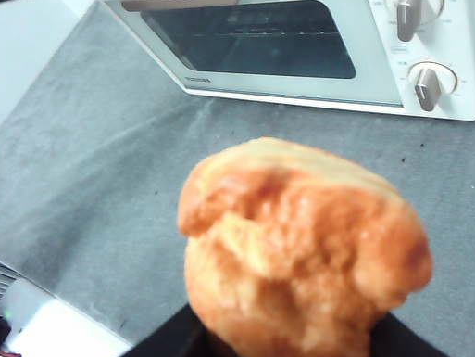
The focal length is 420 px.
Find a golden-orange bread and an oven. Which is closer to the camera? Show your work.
Golden-orange bread: at (300, 262), depth ≈ 7.7 cm
Oven: at (346, 31), depth ≈ 32.1 cm
Depths: 7.7 < 32.1
Answer: golden-orange bread
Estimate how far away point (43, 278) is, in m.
0.533
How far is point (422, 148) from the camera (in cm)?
38.8
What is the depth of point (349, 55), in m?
0.345
